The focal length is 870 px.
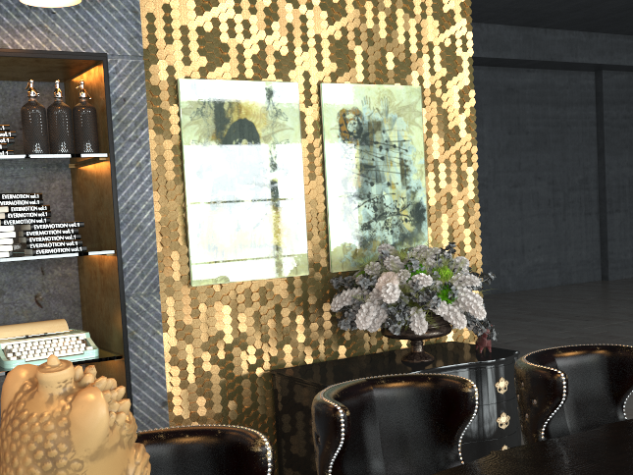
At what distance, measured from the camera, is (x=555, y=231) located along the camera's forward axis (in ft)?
50.8

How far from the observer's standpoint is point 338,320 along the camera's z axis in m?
4.60

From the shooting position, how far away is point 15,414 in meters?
0.98

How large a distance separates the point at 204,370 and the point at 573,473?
9.14 ft

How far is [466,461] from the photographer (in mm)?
4660

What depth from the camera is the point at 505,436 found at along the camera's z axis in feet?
15.6

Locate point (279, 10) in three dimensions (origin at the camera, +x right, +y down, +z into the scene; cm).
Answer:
(-20, -125, 484)

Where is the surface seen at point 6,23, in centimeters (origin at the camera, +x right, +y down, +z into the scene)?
(-135, -93, 383)

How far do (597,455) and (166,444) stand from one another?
110 cm

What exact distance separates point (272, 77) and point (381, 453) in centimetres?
282

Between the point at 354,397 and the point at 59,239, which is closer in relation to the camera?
the point at 354,397

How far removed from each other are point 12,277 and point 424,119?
2570mm

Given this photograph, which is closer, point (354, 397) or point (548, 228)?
point (354, 397)

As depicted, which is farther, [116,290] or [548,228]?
[548,228]

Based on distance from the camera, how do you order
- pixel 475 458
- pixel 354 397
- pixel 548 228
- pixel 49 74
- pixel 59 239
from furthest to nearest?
pixel 548 228
pixel 475 458
pixel 49 74
pixel 59 239
pixel 354 397

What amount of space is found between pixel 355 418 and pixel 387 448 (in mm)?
147

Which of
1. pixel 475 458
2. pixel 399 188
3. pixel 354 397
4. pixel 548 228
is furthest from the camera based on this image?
pixel 548 228

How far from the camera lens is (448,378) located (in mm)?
2490

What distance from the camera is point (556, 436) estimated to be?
269 cm

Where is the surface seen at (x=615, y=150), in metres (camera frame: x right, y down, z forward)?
(5.49, -1.59, 16.03)

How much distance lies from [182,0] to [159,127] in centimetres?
67

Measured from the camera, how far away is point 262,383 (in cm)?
477

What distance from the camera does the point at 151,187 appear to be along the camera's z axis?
417 centimetres
